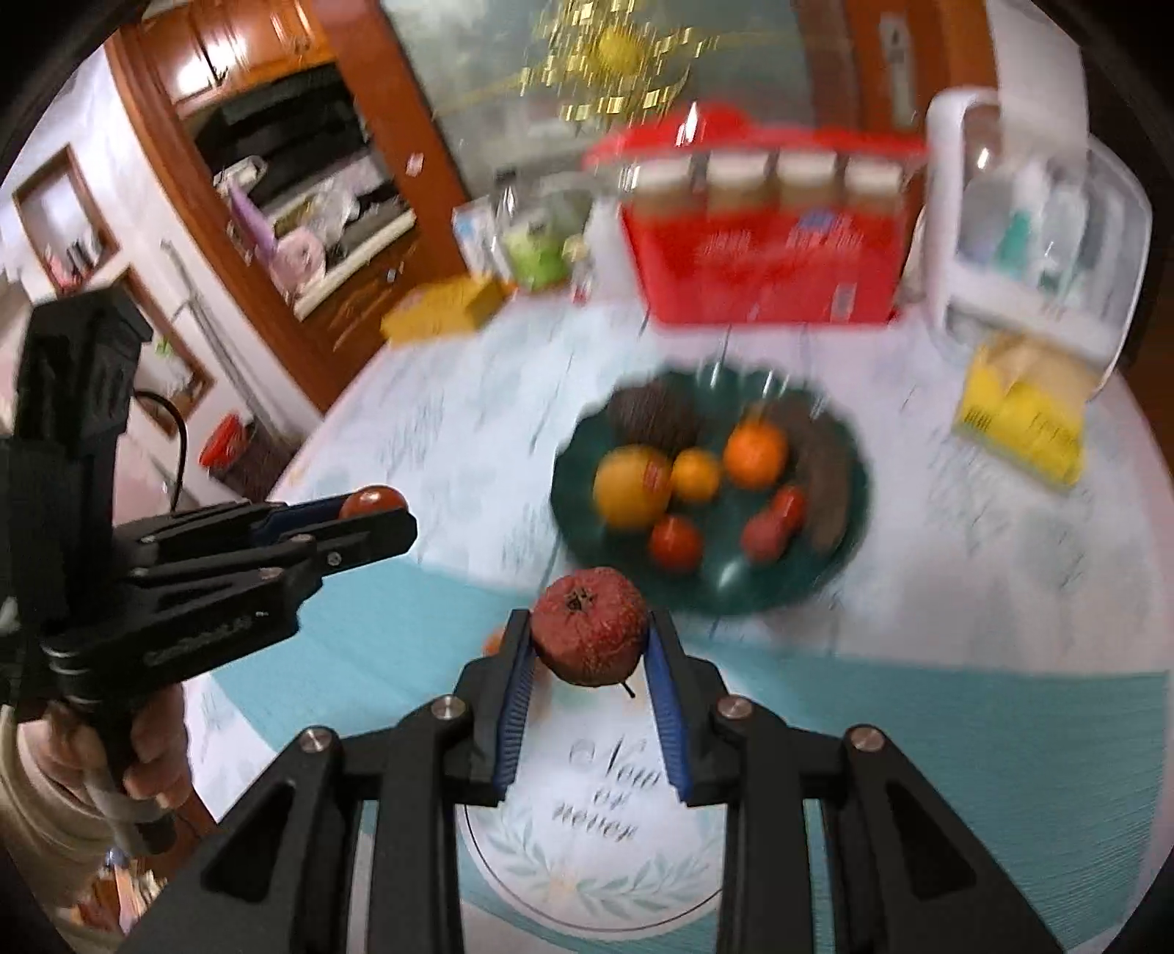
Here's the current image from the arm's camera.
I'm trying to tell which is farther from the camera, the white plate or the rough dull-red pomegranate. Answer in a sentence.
It's the white plate.
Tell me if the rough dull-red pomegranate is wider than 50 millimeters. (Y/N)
N.
